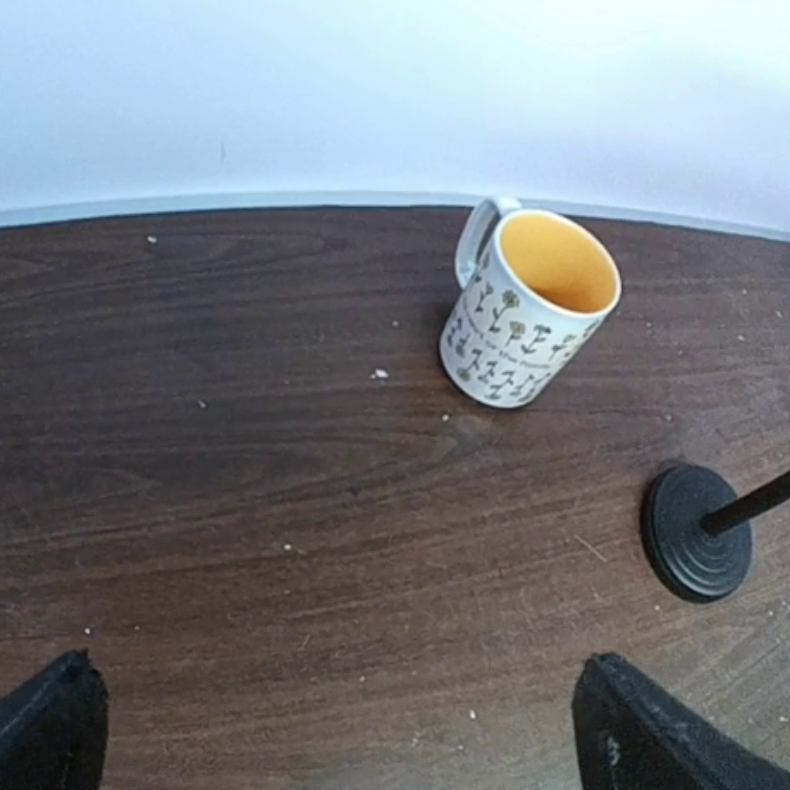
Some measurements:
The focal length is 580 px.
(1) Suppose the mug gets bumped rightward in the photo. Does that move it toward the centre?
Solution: no
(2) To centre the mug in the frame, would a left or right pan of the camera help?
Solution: right
